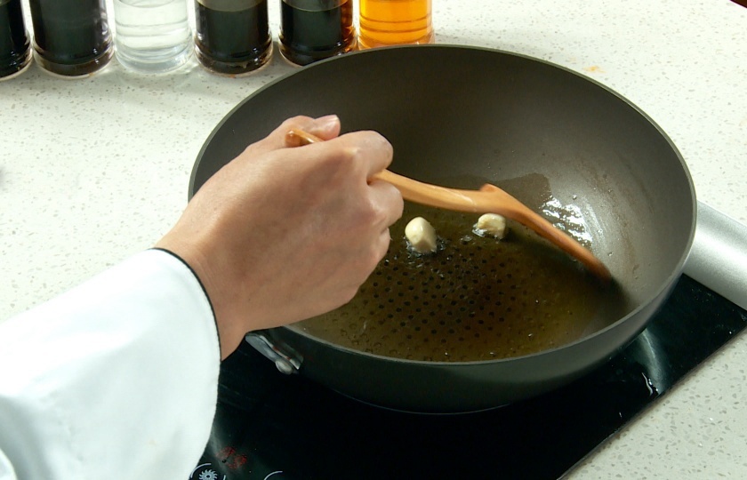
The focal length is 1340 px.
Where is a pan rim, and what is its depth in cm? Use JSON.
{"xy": [643, 303], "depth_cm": 71.5}
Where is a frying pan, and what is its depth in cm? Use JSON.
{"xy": [470, 152], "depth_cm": 95.1}
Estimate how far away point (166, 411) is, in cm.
62.0
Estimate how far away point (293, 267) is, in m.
0.678
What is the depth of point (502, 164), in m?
0.946
